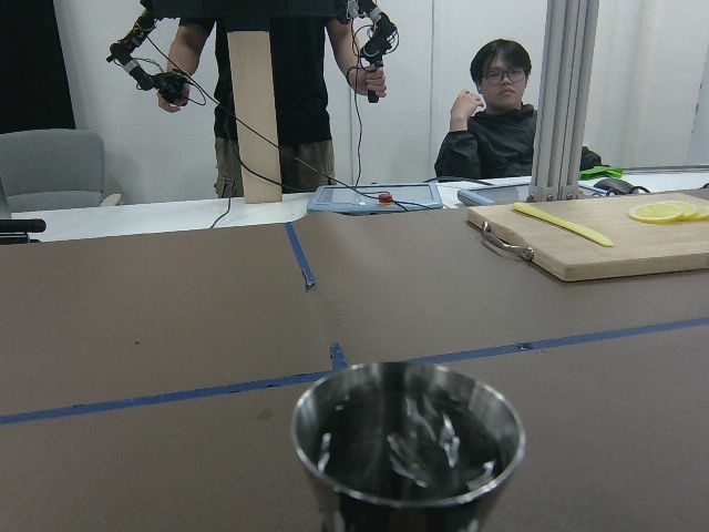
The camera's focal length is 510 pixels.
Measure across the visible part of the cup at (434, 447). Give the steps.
Real size ≈ 8.5 cm
Endpoints: (295, 447), (524, 447)
Size in pixels = 524 − 295 = 229 px
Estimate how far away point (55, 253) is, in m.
0.62
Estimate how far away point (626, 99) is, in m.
2.58
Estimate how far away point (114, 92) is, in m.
2.30
